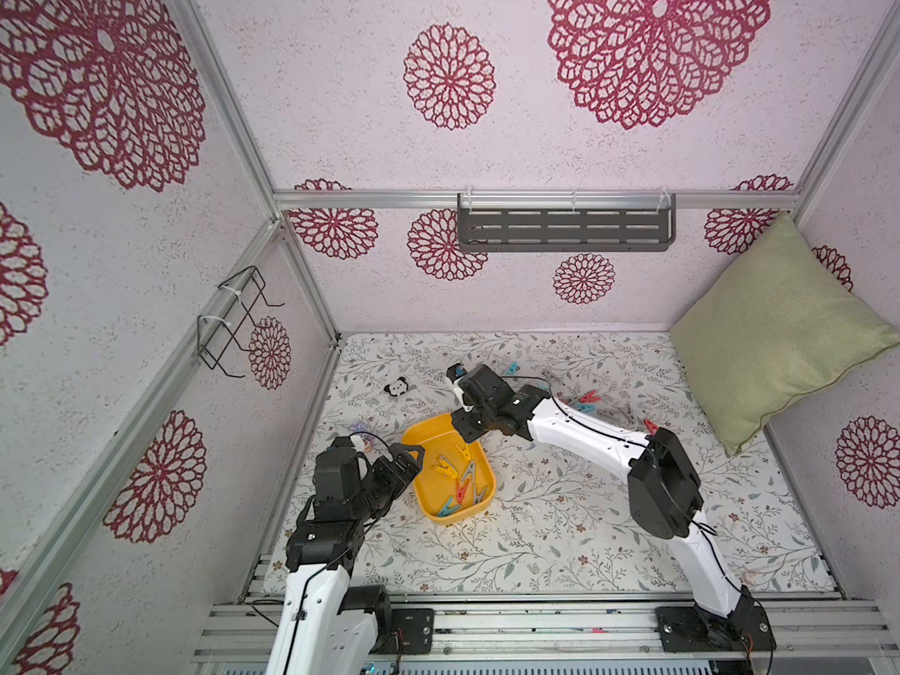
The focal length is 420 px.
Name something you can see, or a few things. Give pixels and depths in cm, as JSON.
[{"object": "green pillow", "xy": [780, 324], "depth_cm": 86.5}, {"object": "black white plush toy", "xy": [395, 388], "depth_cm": 109.0}]
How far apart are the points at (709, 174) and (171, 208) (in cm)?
104.1
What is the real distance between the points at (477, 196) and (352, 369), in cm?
58.0
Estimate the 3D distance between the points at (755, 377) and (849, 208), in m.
0.38
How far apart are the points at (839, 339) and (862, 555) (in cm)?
43.1
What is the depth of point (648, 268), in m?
1.13
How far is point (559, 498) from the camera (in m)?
0.93
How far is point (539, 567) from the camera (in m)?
0.83
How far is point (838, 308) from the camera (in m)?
0.80
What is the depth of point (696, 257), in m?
1.10
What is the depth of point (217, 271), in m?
0.80
